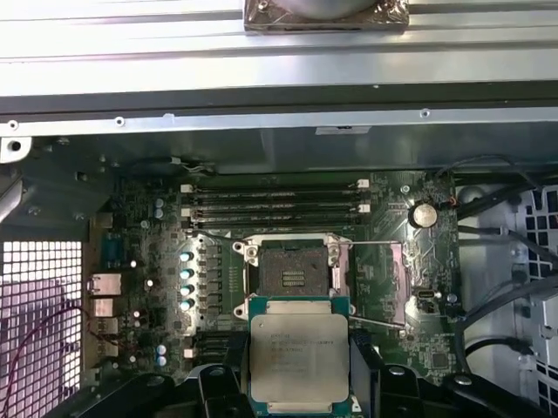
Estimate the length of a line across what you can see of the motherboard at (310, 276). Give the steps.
Actual size ≈ 28.1 cm
Endpoints: (119, 275), (459, 277)
Size in the image = √((459 - 119)² + (277 - 275)²) = 340 px
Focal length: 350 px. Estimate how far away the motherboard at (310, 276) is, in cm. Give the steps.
Depth = focal length · actual size / size in the image = 350 · 28.1 / 340 = 28.9 cm
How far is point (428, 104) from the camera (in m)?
0.155
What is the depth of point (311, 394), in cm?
15.0
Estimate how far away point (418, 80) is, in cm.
15.5
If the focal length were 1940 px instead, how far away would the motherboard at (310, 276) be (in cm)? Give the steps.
Depth = focal length · actual size / size in the image = 1940 · 28.1 / 340 = 160.3 cm
